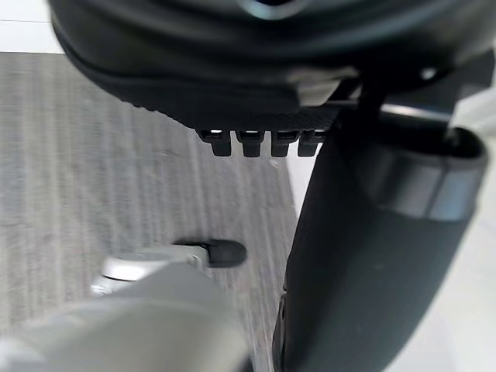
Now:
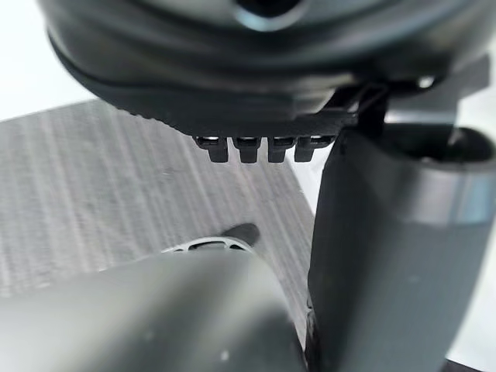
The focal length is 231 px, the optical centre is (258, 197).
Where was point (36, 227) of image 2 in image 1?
[11, 175]
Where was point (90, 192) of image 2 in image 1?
[79, 153]
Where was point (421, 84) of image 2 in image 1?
moved
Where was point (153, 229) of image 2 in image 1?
[137, 208]
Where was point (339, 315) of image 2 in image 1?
on the gripper
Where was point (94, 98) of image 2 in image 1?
hidden
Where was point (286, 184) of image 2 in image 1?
[281, 196]
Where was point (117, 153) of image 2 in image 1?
[118, 119]
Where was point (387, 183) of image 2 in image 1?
on the gripper
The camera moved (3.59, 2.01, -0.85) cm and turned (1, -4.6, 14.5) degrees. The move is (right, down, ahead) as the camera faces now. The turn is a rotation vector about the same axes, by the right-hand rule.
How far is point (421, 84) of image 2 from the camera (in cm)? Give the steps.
In image 1: it moved, so can't triangulate
Depth by eye ≈ 4.4 cm
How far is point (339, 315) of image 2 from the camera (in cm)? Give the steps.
In image 1: it moves with the camera, so can't triangulate
Depth by eye ≈ 5.5 cm
